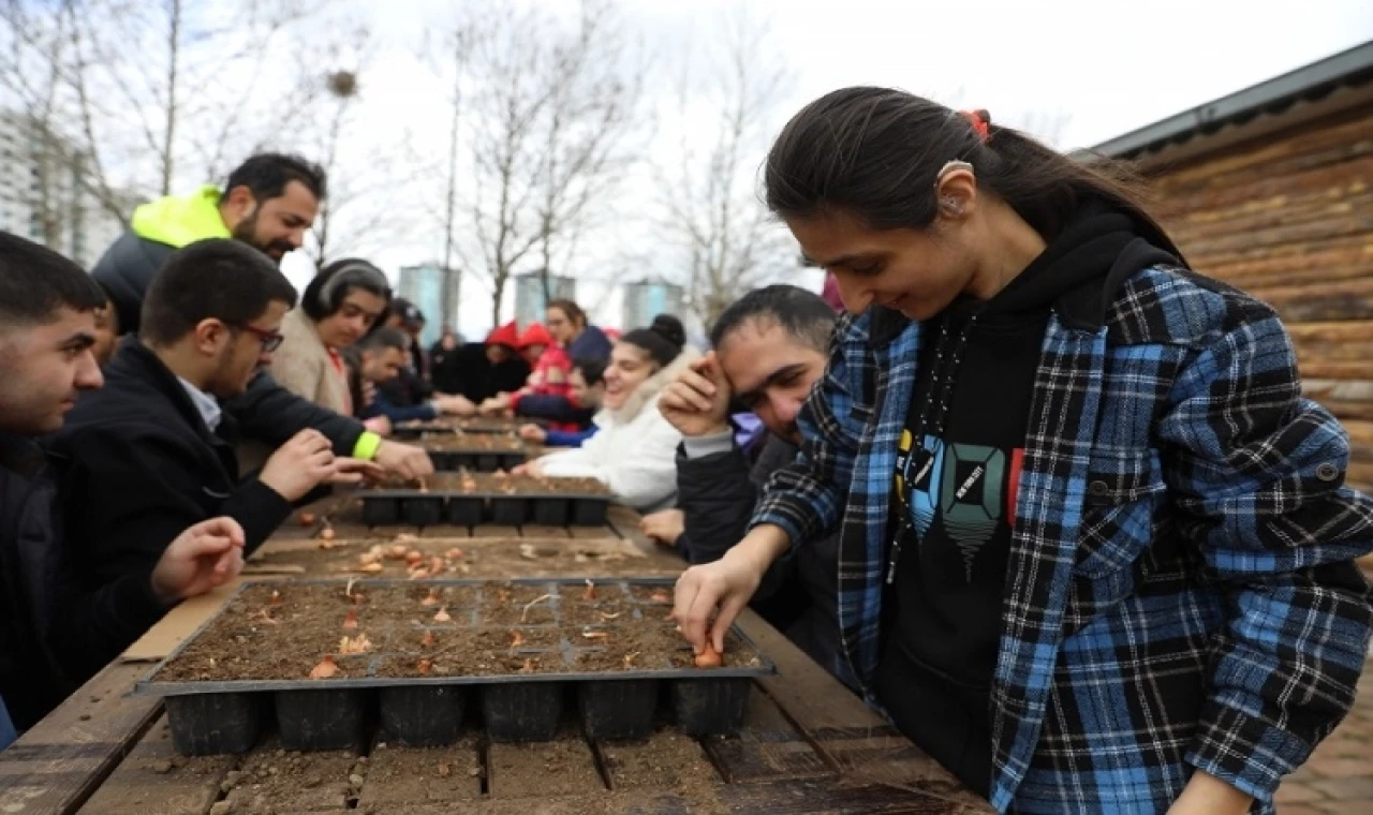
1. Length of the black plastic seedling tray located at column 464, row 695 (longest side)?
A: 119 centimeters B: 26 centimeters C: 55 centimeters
C: 55 centimeters
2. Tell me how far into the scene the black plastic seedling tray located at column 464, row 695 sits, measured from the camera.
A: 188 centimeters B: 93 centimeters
B: 93 centimeters
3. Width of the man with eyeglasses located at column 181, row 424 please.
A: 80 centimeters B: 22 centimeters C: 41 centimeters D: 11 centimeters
C: 41 centimeters
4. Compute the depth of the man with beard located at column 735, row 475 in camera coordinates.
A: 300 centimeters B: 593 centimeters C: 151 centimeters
C: 151 centimeters
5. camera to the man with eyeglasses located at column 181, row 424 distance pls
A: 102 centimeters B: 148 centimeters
B: 148 centimeters
